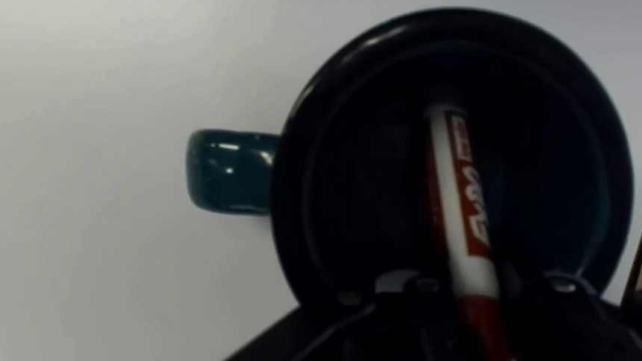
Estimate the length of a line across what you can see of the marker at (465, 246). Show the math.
Actual size ~ 1.2 cm
Edges: (446, 251), (489, 242)
Size in the image = sqrt((489 - 446)**2 + (251 - 242)**2) = 44 px
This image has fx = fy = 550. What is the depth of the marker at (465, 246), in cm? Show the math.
Distance from the camera = focal length * actual size / size in the image = 550 * 1.2 / 44 = 15.0 cm
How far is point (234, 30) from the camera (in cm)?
22.7
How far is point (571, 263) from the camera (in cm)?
16.3
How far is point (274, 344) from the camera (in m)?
0.104
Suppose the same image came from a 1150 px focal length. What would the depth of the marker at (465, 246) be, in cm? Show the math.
Distance from the camera = focal length * actual size / size in the image = 1150 * 1.2 / 44 = 31.4 cm
